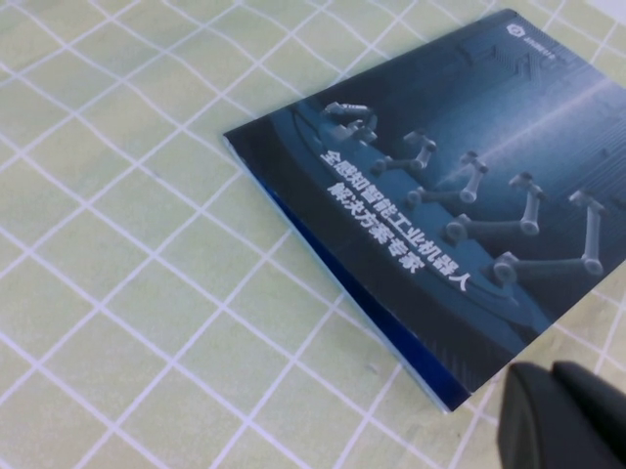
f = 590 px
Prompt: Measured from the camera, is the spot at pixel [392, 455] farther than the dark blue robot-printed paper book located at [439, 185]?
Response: no

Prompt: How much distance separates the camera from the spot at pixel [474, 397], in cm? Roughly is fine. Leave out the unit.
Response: 33

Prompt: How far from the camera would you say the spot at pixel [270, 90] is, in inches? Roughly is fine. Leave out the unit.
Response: 16

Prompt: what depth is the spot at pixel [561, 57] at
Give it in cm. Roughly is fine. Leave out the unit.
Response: 47

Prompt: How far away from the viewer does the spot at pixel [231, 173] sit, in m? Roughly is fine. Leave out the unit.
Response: 0.37

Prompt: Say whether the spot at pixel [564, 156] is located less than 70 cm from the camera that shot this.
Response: yes

